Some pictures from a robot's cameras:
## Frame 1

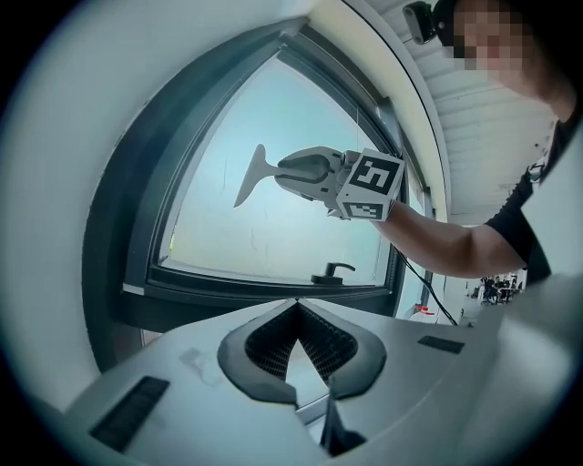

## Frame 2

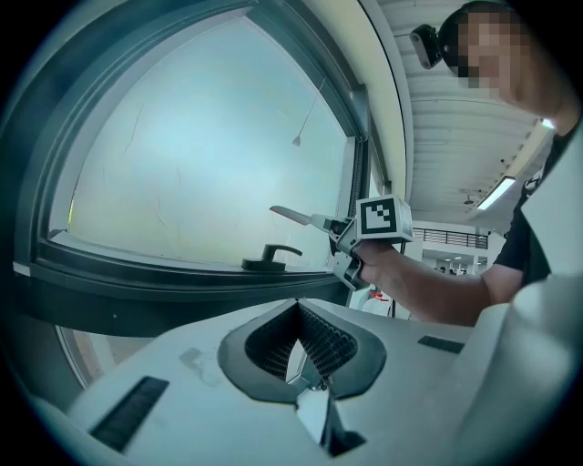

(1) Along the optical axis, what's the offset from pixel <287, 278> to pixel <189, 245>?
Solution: about -12.2 cm
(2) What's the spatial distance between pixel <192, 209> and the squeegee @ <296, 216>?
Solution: about 22.2 cm
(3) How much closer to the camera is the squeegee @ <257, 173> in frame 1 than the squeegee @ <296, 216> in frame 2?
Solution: 8.6 cm
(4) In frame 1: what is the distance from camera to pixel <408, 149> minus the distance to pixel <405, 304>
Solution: about 16.1 cm
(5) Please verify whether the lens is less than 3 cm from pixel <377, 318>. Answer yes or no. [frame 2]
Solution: no
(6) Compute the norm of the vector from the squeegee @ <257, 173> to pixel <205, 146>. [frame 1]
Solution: about 12.2 cm
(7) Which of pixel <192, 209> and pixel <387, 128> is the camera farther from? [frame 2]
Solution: pixel <387, 128>
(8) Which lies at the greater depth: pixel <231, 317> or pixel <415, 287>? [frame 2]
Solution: pixel <415, 287>
